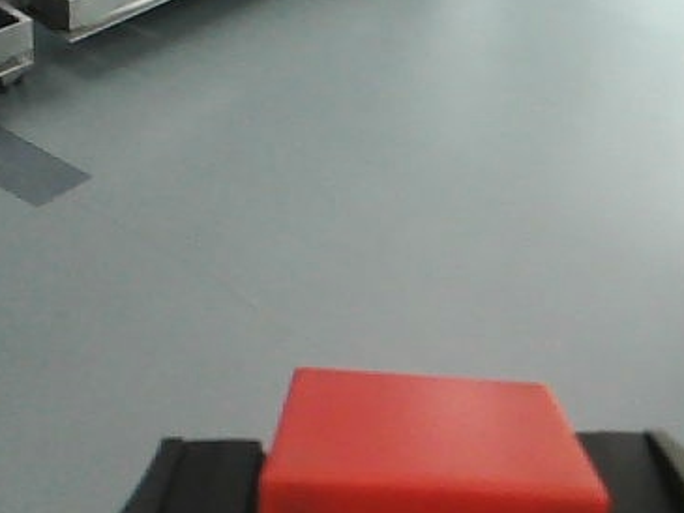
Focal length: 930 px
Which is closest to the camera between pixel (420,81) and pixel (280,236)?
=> pixel (280,236)
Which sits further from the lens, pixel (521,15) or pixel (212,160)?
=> pixel (521,15)
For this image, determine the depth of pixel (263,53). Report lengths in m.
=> about 2.38 m
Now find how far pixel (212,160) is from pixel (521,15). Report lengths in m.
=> about 1.18 m
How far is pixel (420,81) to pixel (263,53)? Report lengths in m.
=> about 0.41 m
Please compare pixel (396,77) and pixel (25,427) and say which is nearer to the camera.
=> pixel (25,427)
